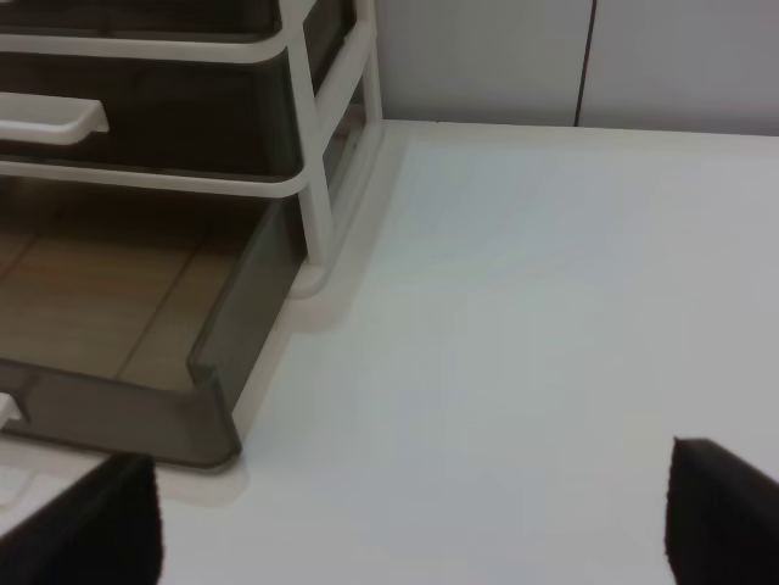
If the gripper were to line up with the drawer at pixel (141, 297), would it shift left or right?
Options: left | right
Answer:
left
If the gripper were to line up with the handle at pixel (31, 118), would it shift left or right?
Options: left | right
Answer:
left
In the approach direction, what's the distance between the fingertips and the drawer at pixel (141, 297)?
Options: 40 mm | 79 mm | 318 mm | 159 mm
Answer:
318 mm
